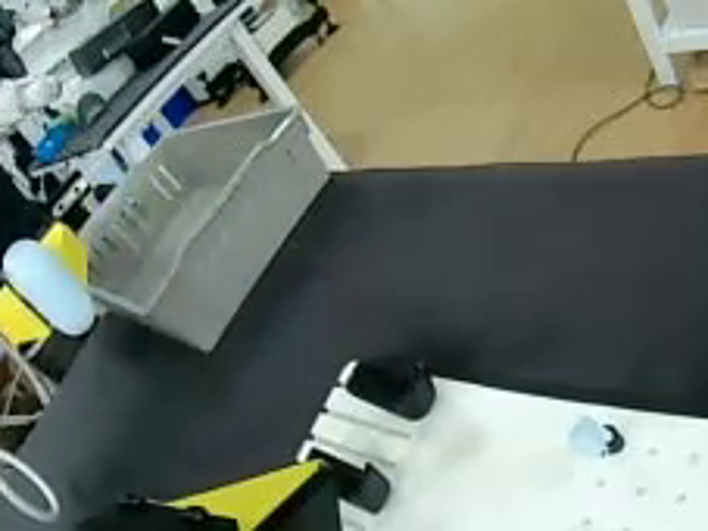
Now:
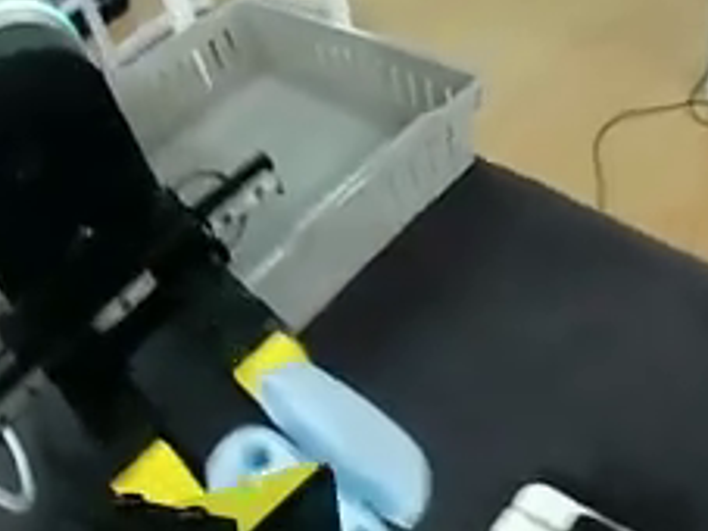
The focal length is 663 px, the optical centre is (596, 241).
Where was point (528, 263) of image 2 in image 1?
[365, 218]
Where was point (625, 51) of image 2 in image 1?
[580, 76]
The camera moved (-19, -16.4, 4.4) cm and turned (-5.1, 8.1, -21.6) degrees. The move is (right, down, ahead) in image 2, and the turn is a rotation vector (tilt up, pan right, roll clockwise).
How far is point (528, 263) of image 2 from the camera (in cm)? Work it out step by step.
Match in image 1: (365, 218)
Lens distortion: too large to triangulate
Depth by eye: about 45.1 cm
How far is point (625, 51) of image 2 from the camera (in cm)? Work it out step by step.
Match in image 1: (580, 76)
Lens distortion: small
Corrected for the turn = (580, 76) rotated by (5.1, -8.1, 21.6) degrees = (562, 0)
Disparity in x = 562 - 625 = -63 px
Pixels from centre = 562 - 596 = -34 px
Depth = (focal length * move right - pixels from centre * move ahead) / disparity = (663 * (-19) - (-34) * 4.4) / (-63) = (-12597 - (-149.6)) / (-63) = -12447.4 / (-63) = 197.6 cm
